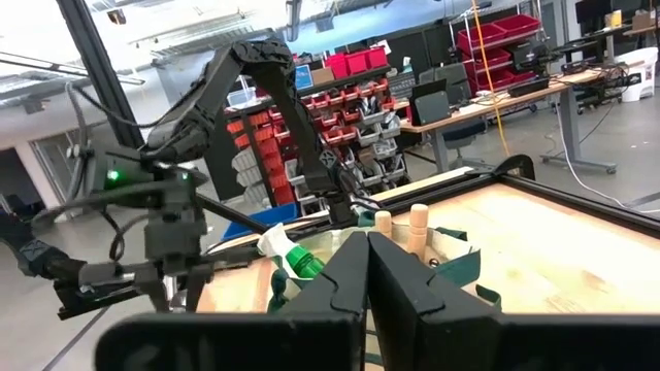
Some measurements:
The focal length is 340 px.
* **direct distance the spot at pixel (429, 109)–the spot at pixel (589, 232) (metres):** 1.92
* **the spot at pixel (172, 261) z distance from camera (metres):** 0.38
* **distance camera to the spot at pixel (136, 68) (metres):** 4.86
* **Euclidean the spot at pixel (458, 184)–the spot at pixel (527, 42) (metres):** 5.16
